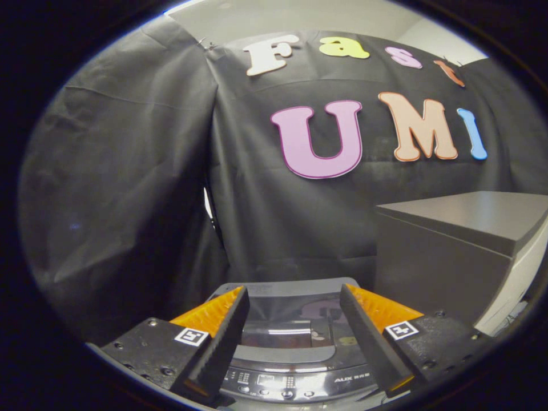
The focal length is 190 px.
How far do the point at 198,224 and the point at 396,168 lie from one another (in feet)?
1.820

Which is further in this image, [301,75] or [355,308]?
[301,75]

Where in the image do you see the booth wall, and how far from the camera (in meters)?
[154, 200], 0.332 meters

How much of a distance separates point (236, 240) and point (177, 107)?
0.460 m

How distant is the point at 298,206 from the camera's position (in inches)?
19.30

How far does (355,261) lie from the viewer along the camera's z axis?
459 millimetres

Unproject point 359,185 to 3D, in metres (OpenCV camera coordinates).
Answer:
(0.220, -0.061, 0.450)

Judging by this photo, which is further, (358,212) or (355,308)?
(358,212)

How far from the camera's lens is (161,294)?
0.302 meters

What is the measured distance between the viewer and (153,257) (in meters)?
0.308

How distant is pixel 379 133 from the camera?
0.424 m

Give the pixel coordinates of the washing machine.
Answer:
(291, 365)

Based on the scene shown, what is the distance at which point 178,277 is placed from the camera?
36.6 cm

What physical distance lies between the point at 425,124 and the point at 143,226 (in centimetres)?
78.5

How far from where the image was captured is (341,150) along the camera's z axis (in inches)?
17.95

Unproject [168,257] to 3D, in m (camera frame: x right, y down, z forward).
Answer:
(-0.236, 0.125, 0.353)

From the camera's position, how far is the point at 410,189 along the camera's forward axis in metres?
0.415

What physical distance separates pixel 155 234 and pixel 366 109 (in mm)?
645
